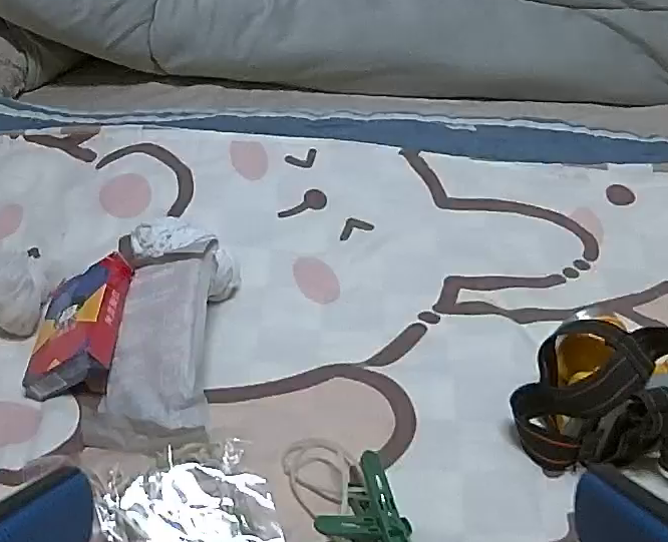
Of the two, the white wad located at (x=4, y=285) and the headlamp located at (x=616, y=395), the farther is the white wad.
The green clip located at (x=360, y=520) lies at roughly 33.8 cm from the camera.
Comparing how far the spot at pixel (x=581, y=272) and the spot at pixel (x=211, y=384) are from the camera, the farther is the spot at pixel (x=581, y=272).
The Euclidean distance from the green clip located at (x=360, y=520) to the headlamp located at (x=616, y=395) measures 14.9 cm.
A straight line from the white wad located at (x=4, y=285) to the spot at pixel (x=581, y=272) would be 39.8 cm long.
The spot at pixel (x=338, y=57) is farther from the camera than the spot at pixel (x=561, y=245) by 20.2 cm.
